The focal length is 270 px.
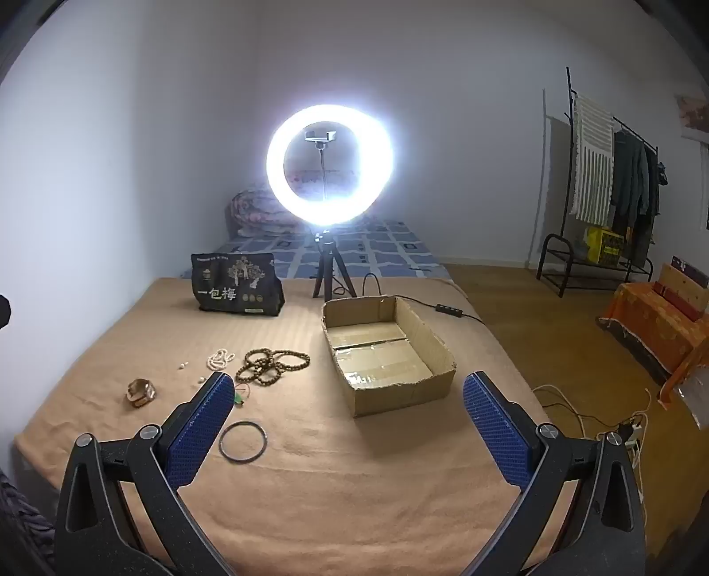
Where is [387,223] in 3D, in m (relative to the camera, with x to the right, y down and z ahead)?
(0.248, -0.458, 1.697)

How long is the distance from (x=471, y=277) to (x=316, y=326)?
4.810 feet

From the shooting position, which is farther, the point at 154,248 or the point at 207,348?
the point at 154,248

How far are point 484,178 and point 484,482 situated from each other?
6.348 ft

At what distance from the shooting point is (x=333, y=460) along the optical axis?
0.303 m

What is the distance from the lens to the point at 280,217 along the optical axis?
51.67 inches

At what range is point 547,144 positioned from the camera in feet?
4.858

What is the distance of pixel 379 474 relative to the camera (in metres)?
0.283

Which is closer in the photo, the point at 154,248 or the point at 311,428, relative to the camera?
the point at 311,428

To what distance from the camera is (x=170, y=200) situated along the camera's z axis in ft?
2.619

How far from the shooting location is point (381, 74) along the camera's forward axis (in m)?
1.347

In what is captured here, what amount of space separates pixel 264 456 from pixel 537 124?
2457 millimetres

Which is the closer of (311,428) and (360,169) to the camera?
(311,428)

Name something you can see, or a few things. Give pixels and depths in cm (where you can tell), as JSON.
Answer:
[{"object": "box", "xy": [438, 354], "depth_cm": 43.2}, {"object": "bangle", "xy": [243, 442]}]

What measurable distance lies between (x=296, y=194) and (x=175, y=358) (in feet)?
1.414

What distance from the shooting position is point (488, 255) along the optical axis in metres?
1.917

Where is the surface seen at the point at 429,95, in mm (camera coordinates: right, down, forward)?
(539, -1333, 1406)

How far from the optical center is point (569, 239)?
1.760 metres
